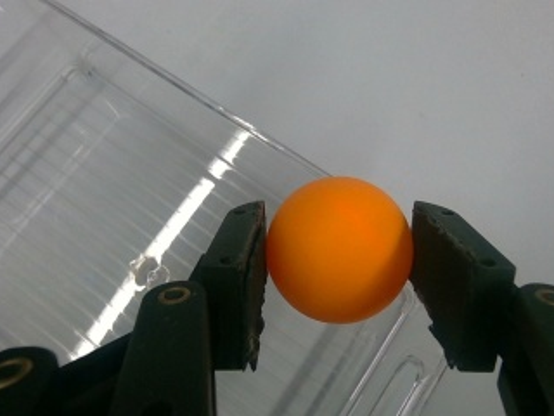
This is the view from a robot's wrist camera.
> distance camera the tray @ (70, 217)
The tray @ (70, 217) appears at a camera distance of 22.0 cm.
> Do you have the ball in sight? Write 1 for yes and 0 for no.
1
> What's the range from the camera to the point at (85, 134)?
The point at (85, 134) is at a depth of 23.0 cm.
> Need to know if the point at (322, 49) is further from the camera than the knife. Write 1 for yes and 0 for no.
I can't spot any knife.
